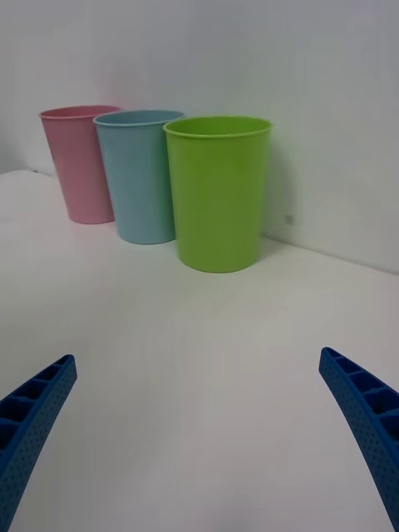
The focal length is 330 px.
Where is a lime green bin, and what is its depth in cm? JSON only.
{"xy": [216, 178], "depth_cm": 46.3}
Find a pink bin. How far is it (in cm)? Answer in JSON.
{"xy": [74, 145], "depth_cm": 62.3}
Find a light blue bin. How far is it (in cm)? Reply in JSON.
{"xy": [135, 155], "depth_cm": 54.0}
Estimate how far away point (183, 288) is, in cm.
51.7
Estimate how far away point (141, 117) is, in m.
0.642
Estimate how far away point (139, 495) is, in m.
0.273
